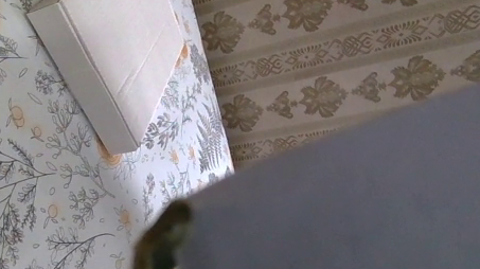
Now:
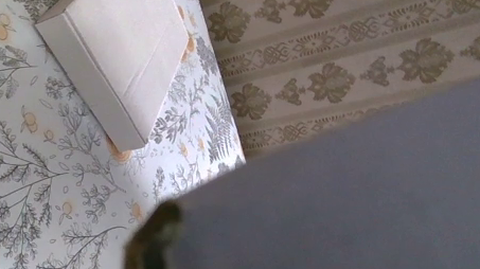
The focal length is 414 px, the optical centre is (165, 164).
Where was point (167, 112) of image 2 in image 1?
[160, 118]
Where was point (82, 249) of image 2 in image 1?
[67, 256]
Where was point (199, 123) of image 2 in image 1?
[191, 131]
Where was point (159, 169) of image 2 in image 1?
[150, 176]
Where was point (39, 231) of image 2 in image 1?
[22, 234]
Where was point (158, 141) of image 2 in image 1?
[149, 146]
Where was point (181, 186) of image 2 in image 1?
[171, 195]
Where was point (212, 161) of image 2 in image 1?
[202, 171]
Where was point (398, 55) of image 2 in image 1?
[390, 72]
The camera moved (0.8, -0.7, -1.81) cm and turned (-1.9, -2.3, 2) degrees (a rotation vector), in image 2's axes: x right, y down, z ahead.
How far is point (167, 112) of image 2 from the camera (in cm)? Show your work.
Same point in image 1: (160, 118)
Lens distortion: small
Corrected for the turn = (160, 118) rotated by (1.9, 2.3, -2) degrees = (175, 104)
Parallax in x = 175 − 167 = 8 px, too small to triangulate
Depth by eye ≈ 47.8 cm
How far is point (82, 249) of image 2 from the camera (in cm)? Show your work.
Same point in image 1: (67, 256)
Lens distortion: small
Corrected for the turn = (67, 256) rotated by (1.9, 2.3, -2) degrees = (88, 244)
Parallax in x = 88 − 82 = 6 px, too small to triangulate
Depth by eye ≈ 31.2 cm
